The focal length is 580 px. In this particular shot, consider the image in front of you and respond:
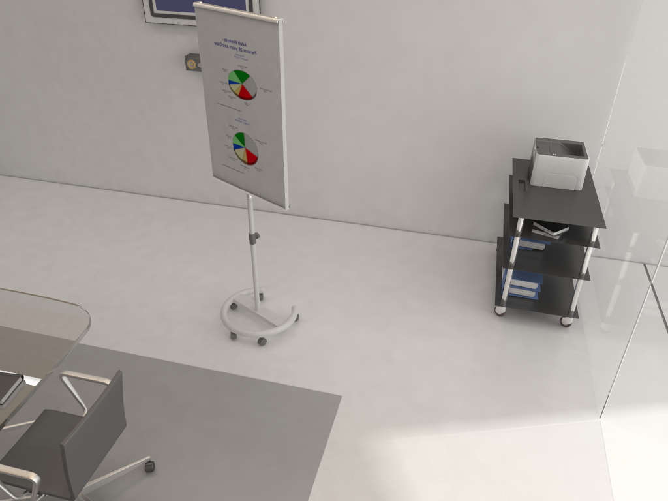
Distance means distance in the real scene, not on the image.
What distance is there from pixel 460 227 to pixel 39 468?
369 centimetres

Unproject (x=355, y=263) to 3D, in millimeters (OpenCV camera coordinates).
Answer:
(181, 111, 4780)

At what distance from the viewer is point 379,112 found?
15.5 feet

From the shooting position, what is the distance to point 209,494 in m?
2.96

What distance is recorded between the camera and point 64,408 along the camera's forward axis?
344cm

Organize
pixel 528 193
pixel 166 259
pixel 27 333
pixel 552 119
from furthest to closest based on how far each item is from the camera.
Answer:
1. pixel 166 259
2. pixel 552 119
3. pixel 528 193
4. pixel 27 333

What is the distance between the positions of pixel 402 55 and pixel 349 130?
76 centimetres

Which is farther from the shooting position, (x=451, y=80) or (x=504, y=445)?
(x=451, y=80)

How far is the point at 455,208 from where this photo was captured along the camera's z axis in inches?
197

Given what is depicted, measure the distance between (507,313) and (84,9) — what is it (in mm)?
4274

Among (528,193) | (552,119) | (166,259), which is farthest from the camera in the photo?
(166,259)

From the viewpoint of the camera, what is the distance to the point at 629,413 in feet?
9.58

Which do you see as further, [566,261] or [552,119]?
[552,119]

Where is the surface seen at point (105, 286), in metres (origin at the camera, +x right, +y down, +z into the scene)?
(-1.77, 0.28, 4.48)

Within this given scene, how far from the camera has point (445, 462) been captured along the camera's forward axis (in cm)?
315

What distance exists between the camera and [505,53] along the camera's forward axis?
14.0ft

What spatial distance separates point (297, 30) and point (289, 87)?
46 centimetres

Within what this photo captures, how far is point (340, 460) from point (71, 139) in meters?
4.24

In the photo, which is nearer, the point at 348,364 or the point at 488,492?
the point at 488,492

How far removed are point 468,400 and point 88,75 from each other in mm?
4293

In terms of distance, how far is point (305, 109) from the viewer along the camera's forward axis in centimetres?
488

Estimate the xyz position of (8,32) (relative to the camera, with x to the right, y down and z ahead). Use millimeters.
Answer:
(-2934, -1965, 5209)

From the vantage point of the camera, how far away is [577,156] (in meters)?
3.97
